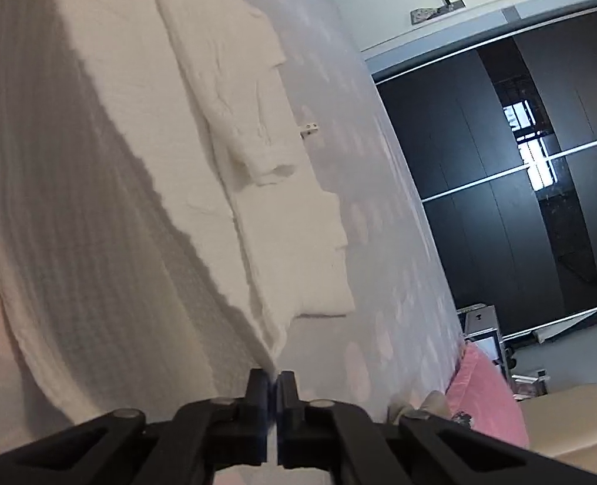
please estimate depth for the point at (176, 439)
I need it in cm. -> ~7.1 cm
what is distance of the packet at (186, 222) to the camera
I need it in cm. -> I can't see the packet here.
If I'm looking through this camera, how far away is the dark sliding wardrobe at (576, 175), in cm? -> ~219.5 cm
